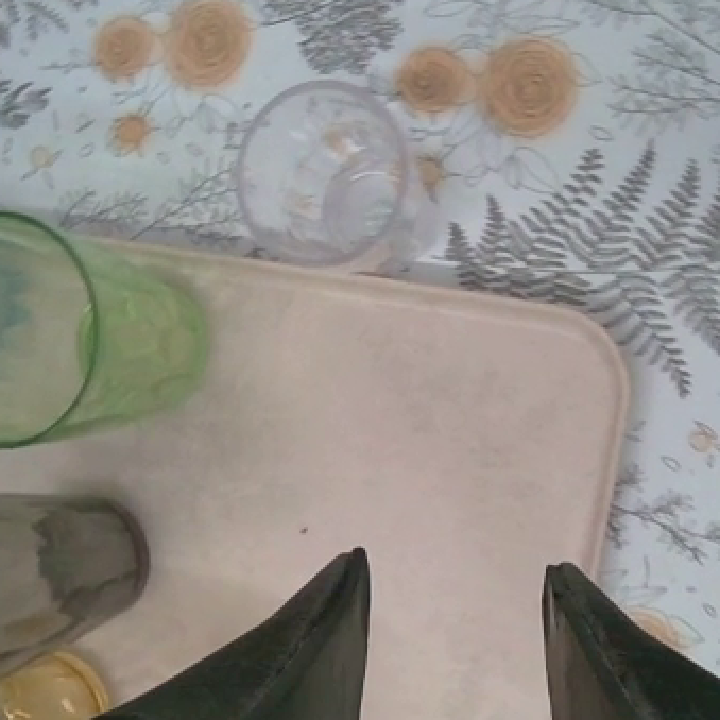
### Do I correct left or right to get aligned with the tray located at [417, 432]?
[A] left
[B] right
A

### gripper pushed 0.1 m where it points... still short of the tray located at [417, 432]?
[A] No
[B] Yes
B

